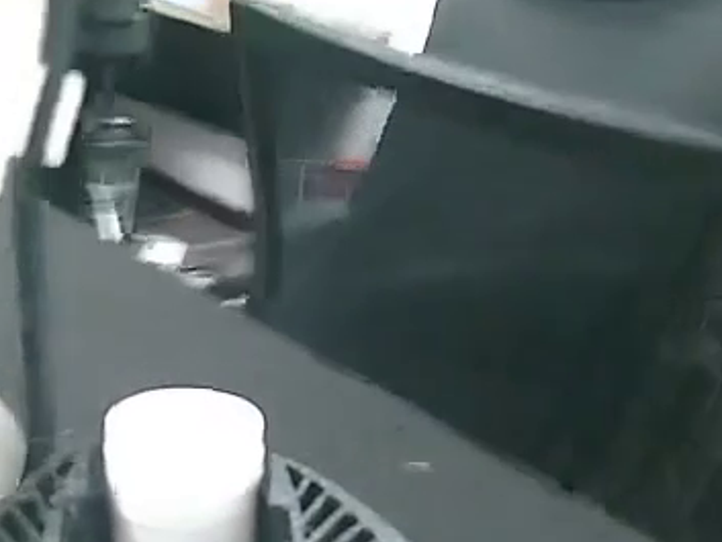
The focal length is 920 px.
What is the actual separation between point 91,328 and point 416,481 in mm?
188

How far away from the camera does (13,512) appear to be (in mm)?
106

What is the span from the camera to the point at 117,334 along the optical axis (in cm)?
47.8

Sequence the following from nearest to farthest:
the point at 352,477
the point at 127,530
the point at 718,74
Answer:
1. the point at 127,530
2. the point at 352,477
3. the point at 718,74

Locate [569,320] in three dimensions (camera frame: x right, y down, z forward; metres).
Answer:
(0.156, 0.038, 0.716)

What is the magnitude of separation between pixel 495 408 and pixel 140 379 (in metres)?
0.39

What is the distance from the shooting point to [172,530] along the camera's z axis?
11.9 cm

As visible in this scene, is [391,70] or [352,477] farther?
[391,70]

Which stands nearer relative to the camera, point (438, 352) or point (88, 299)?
point (88, 299)

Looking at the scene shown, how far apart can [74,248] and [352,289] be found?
28.9 centimetres

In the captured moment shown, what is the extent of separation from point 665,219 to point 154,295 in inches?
13.95

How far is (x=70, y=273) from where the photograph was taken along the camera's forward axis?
52.5 centimetres

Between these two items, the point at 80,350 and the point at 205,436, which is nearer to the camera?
the point at 205,436

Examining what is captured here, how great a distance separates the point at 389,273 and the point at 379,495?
0.37 metres

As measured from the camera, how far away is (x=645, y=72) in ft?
2.22

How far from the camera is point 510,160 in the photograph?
68.8cm

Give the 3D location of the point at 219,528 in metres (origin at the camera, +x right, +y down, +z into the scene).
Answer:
(-0.019, 0.035, 0.122)

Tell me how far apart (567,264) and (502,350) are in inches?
3.53

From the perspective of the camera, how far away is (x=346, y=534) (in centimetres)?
10.9

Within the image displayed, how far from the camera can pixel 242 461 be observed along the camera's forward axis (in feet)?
0.40

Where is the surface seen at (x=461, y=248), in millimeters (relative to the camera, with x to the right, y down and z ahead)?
(77, -17, 731)

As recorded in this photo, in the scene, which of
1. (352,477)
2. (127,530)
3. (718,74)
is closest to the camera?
(127,530)

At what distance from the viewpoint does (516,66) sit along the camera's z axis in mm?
727
